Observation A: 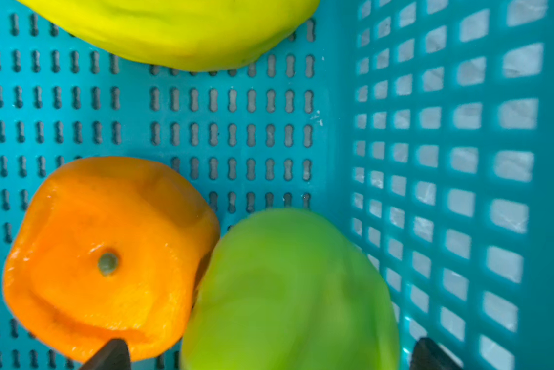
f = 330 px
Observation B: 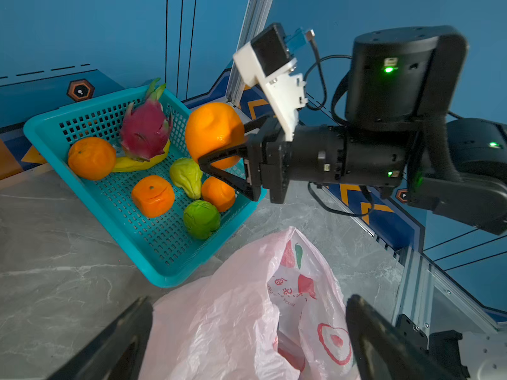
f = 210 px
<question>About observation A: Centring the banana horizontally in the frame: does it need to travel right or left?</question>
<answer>Right</answer>
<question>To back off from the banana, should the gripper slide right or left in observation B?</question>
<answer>Right</answer>
